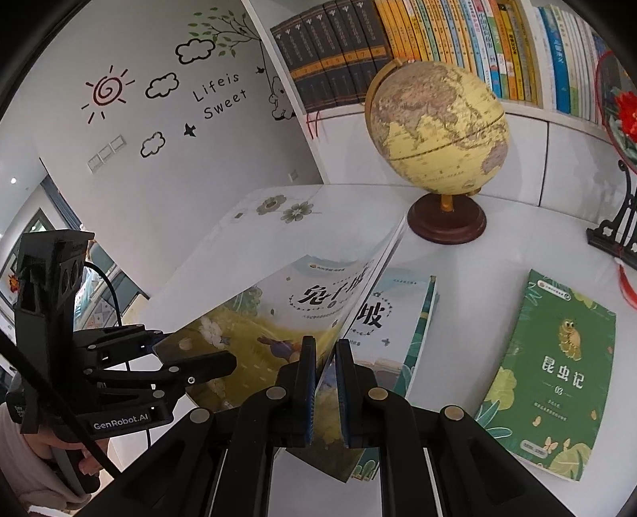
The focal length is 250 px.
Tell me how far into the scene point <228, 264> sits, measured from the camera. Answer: 506 millimeters
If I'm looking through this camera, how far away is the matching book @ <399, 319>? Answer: 233 millimeters
